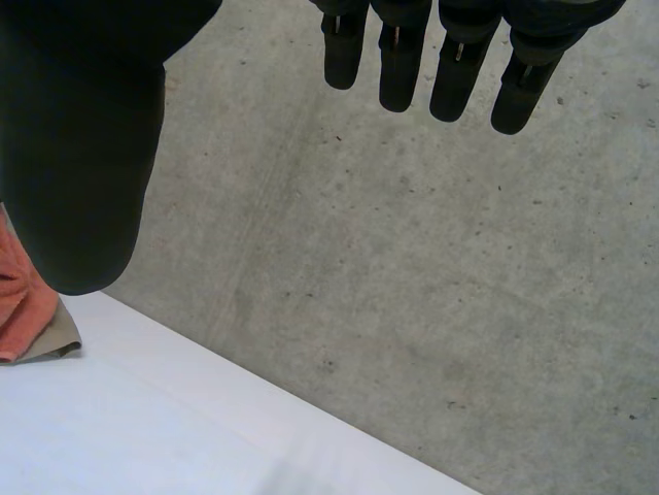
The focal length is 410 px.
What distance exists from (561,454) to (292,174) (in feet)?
1.978

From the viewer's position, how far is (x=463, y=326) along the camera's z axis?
63.2 cm

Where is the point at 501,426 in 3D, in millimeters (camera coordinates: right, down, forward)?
(272, 282, 623)

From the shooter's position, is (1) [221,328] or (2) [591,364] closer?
(2) [591,364]

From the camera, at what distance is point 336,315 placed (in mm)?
676

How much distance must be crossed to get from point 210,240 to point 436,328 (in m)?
0.412

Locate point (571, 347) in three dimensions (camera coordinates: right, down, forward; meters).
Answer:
(0.367, 0.153, 0.599)

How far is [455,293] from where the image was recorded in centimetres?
63.4

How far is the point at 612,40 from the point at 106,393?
0.835 metres

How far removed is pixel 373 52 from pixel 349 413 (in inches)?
23.37

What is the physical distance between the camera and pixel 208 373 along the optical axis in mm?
637

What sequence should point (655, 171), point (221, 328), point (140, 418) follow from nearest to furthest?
1. point (140, 418)
2. point (655, 171)
3. point (221, 328)

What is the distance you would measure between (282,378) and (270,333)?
0.264ft

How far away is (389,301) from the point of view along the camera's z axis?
656 mm

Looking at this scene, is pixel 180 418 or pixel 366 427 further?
pixel 366 427

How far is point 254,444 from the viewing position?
0.510 m

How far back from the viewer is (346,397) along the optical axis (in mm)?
674

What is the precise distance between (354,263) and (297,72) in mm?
335

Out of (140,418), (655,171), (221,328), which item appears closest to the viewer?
(140,418)

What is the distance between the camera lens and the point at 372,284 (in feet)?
2.172

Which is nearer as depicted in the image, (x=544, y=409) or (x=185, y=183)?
(x=544, y=409)

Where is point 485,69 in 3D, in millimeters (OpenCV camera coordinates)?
(245, -268, 619)

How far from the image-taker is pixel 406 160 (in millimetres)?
648
